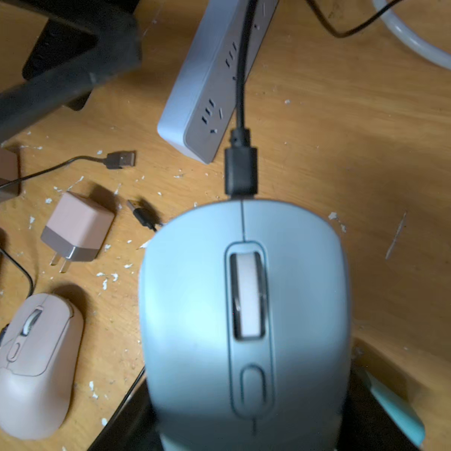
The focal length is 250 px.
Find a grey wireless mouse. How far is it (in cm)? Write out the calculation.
Pixel: (246, 293)
Edges: (140, 325), (349, 325)
Span in the image = 349 - 140 = 209 px
Real span ≈ 5.4 cm
Depth = focal length * real span / span in the image = 250 * 5.4 / 209 = 6.5 cm
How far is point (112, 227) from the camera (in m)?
0.226
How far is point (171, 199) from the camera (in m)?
0.214
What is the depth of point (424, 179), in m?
0.167
